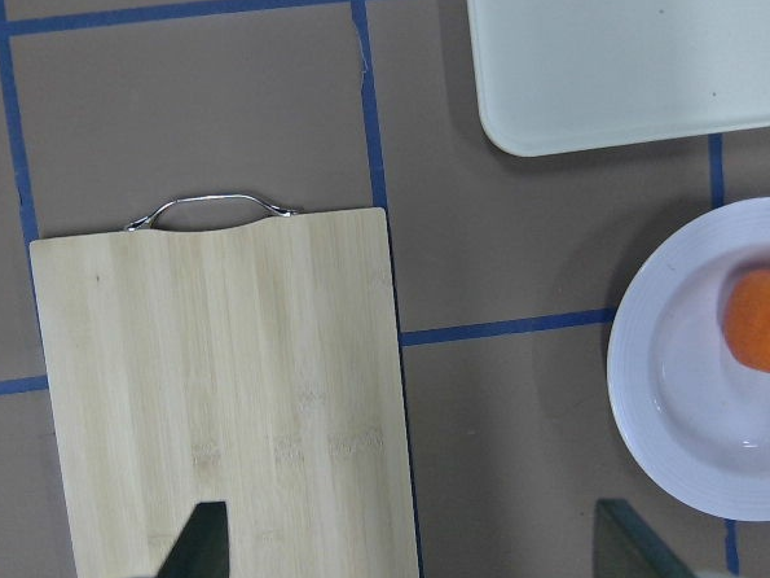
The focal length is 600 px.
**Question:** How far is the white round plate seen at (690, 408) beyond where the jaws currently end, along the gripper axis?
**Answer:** 26.7 cm.

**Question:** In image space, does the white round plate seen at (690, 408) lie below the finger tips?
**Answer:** No.

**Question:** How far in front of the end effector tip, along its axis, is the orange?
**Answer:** 25.3 cm.

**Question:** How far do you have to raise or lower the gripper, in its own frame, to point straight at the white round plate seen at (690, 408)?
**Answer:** Down 4.9 cm.

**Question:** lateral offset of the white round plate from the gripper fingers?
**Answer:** Right 22.2 cm.

